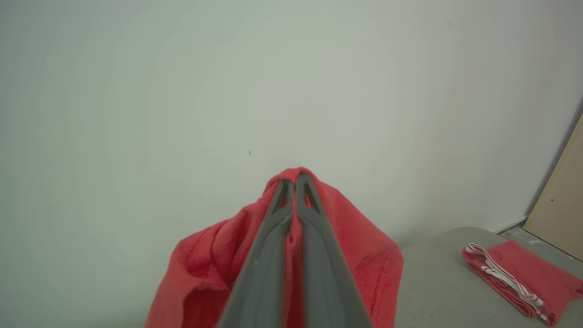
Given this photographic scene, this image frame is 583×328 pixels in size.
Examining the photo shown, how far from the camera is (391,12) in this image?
0.43 metres

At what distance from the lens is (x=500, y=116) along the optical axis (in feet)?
2.29

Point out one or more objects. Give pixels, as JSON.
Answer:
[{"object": "tan board", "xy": [560, 201]}]

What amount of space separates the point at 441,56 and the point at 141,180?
2.310 feet

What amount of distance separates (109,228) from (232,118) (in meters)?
0.29

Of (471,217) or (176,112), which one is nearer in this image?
(176,112)

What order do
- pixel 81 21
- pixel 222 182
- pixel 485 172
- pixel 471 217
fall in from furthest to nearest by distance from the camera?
pixel 471 217 > pixel 485 172 > pixel 222 182 > pixel 81 21

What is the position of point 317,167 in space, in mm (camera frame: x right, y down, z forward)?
(59, -16, 496)

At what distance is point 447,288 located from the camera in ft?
1.42

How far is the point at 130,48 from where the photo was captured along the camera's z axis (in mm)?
306

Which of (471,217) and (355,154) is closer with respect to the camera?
(355,154)

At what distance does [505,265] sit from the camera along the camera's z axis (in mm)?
447

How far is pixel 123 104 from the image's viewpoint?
1.071 feet

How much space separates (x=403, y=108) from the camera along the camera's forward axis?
53.4 cm

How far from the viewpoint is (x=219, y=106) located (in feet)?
1.24

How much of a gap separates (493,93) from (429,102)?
0.923ft

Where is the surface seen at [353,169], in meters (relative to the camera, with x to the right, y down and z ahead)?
(0.152, -0.013, 0.539)

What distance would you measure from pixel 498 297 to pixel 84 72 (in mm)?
809
